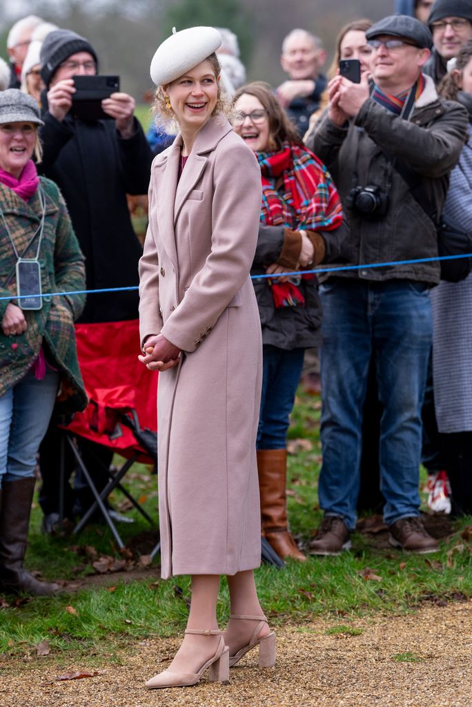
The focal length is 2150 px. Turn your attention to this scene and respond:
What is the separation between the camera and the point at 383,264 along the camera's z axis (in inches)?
436

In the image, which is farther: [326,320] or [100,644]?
[326,320]

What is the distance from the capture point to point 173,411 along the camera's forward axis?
25.1 ft

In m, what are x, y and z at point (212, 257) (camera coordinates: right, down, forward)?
(-0.08, -0.34, 7.54)

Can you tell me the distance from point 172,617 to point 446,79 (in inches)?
164

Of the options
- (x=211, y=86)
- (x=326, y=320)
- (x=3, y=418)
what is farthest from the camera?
(x=326, y=320)

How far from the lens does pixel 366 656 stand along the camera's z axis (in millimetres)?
8289

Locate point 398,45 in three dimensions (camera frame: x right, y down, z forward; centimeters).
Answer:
(84, -159, 1113)

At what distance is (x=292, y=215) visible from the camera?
11.1m

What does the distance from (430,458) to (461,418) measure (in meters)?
1.70

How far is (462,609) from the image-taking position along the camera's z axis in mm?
9453

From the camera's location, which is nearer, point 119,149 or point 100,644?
point 100,644

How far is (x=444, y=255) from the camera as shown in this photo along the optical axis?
11547 millimetres

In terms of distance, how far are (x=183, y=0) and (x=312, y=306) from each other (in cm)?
6812

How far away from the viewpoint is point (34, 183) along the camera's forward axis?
1021cm

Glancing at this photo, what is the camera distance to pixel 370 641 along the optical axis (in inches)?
343

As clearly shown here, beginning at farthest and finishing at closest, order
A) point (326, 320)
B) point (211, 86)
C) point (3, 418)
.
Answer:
1. point (326, 320)
2. point (3, 418)
3. point (211, 86)

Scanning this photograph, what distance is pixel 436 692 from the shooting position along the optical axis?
728 cm

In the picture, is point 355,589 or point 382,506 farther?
point 382,506

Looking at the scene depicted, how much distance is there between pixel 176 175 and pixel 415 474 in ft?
13.2

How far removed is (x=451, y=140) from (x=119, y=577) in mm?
2822

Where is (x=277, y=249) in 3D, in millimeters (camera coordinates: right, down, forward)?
(203, -514, 10648)

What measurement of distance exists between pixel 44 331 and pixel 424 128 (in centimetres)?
238
